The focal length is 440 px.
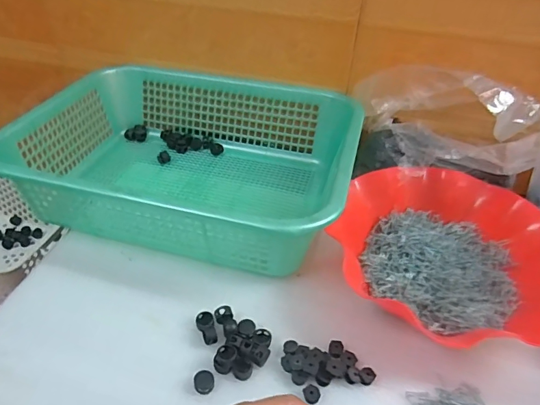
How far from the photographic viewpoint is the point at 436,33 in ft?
1.81

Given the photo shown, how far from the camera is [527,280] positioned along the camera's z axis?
44.5 centimetres

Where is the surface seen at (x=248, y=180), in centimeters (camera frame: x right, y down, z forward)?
(-3.0, -3.0, 60.2)

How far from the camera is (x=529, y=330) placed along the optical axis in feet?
1.26

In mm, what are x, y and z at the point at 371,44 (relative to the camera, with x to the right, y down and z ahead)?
(127, -199, 566)

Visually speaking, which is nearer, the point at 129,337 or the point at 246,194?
the point at 129,337

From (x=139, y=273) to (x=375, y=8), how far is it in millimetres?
413

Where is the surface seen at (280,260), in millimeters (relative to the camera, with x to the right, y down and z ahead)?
(10, 57, 438)

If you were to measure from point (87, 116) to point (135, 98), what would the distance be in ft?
0.28

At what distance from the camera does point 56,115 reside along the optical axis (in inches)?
21.94

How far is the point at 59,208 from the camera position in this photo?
0.49 meters

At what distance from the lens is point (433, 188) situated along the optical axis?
521 millimetres

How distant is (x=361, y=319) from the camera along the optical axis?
432 millimetres

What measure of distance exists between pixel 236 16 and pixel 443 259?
398mm

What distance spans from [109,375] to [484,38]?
54.9 cm

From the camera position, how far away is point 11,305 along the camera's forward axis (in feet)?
1.38

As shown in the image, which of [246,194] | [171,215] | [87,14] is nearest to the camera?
[171,215]

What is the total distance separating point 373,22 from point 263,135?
0.21m

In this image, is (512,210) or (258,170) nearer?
(512,210)

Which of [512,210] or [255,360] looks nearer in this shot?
[255,360]

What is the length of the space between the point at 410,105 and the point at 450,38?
0.09m

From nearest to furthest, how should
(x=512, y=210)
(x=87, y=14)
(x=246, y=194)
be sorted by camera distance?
(x=512, y=210)
(x=246, y=194)
(x=87, y=14)

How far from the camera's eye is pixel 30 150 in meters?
0.52
